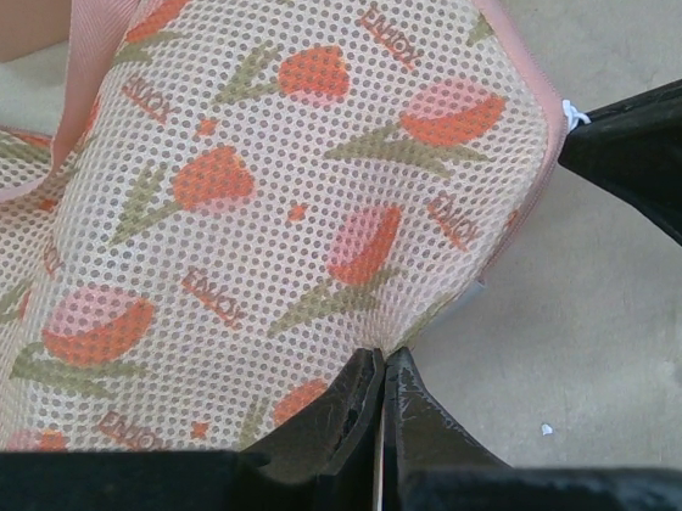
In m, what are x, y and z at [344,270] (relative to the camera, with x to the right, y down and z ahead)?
(0.001, 0.005, 0.161)

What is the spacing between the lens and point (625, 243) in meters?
0.245

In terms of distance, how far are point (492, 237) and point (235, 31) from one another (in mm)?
100

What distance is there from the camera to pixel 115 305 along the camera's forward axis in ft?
0.520

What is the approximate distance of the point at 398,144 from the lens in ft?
0.519

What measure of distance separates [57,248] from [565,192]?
21.0 cm

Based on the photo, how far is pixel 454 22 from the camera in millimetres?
158

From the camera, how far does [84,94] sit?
20.1 cm

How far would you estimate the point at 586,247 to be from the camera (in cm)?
24.4

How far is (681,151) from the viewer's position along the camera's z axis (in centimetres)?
12.7

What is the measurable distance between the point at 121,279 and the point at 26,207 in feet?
0.236

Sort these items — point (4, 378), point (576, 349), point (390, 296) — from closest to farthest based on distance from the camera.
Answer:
point (390, 296)
point (4, 378)
point (576, 349)

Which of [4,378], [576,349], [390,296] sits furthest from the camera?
[576,349]

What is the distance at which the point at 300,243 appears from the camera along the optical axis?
163mm

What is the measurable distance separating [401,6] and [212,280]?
0.330 feet

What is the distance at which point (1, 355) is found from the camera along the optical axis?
0.621ft

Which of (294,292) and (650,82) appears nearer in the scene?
(294,292)

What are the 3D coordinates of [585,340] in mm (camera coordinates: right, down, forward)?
(118, 41, 240)

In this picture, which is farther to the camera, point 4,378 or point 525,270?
point 525,270

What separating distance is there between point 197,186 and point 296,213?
0.097 feet

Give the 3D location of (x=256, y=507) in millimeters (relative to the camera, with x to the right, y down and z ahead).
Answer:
(-6, 19, 39)

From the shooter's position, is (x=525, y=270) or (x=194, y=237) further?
(x=525, y=270)

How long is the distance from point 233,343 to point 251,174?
5.1cm
